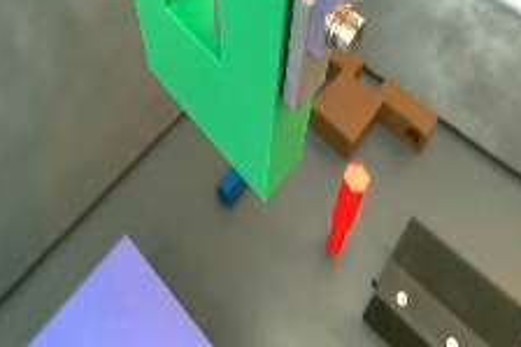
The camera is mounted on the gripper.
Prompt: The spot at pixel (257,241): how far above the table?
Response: roughly 0.0 cm

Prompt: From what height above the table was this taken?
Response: roughly 36.0 cm

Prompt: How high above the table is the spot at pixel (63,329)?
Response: roughly 5.5 cm

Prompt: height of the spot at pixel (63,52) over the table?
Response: roughly 9.7 cm

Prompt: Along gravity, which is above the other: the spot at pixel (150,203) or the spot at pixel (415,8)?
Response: the spot at pixel (415,8)

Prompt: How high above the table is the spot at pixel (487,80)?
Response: roughly 5.6 cm

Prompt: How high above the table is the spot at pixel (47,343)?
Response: roughly 5.5 cm

